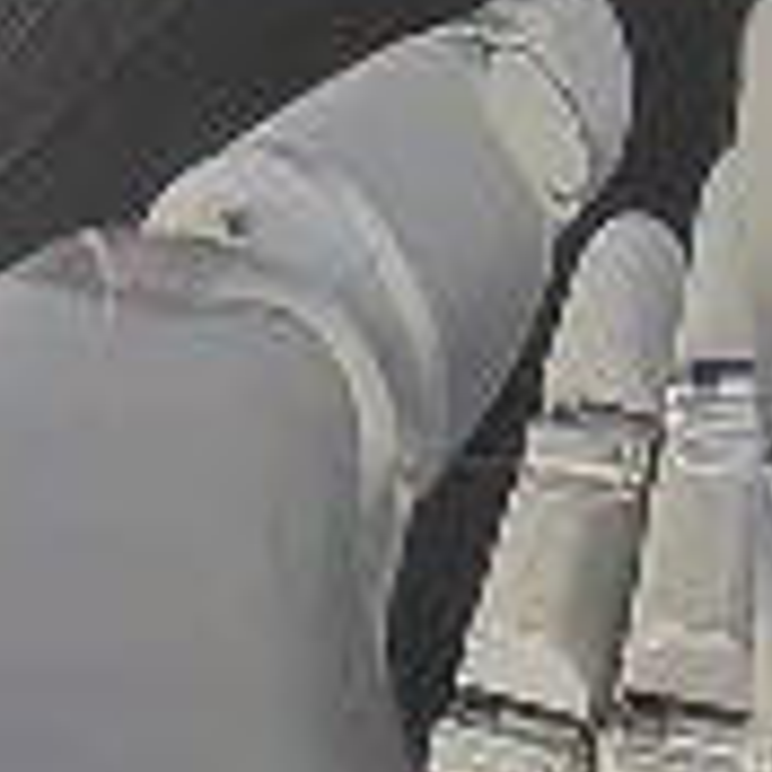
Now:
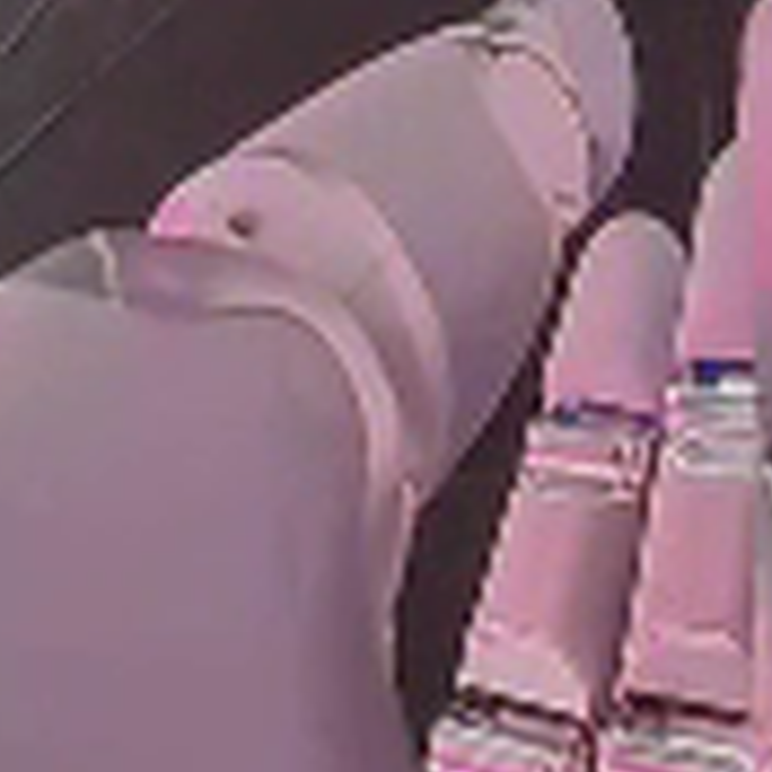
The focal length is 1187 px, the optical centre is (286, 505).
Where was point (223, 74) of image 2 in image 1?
[238, 61]
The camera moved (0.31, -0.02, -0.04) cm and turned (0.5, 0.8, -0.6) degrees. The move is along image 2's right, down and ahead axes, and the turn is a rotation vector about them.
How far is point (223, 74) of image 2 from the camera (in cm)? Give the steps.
In image 1: (238, 61)
Lens distortion: too large to triangulate
Depth: about 99.2 cm
